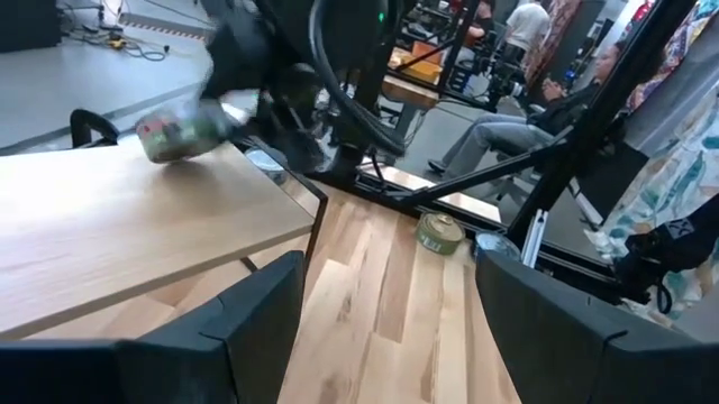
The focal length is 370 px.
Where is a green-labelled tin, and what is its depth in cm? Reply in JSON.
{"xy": [440, 233], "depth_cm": 64.8}
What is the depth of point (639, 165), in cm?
297.6
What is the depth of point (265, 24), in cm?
28.1
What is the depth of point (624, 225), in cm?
290.1
